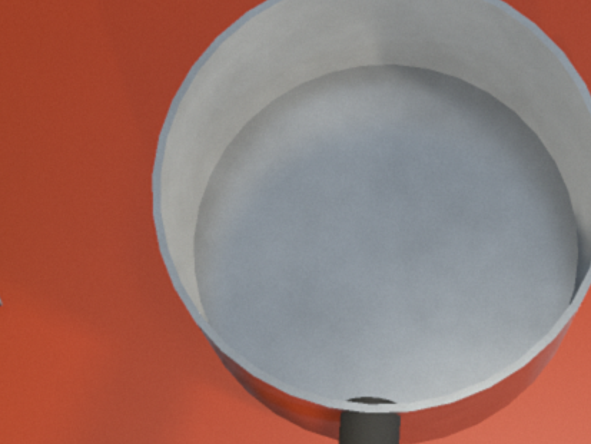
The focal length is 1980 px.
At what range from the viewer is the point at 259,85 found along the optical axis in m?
0.810

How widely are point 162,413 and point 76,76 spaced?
15.0 centimetres

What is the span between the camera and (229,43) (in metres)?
0.752

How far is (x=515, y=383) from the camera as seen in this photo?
74.2 centimetres

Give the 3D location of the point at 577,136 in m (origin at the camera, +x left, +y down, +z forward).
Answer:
(-0.109, -0.033, 0.765)

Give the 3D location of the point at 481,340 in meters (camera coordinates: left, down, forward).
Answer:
(-0.076, 0.048, 0.803)

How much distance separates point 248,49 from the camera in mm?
770

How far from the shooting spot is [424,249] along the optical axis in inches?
32.05

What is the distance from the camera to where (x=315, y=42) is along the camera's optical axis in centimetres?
80.0

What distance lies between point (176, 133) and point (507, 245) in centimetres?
15.2

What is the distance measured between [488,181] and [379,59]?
0.069 meters

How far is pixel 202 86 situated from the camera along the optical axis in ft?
2.486

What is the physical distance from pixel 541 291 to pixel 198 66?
17.4 cm

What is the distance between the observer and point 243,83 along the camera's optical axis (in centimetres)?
79.6

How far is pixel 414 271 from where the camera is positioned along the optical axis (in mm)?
812

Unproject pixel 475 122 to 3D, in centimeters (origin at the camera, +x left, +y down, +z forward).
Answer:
(-7.6, -4.2, 82.7)
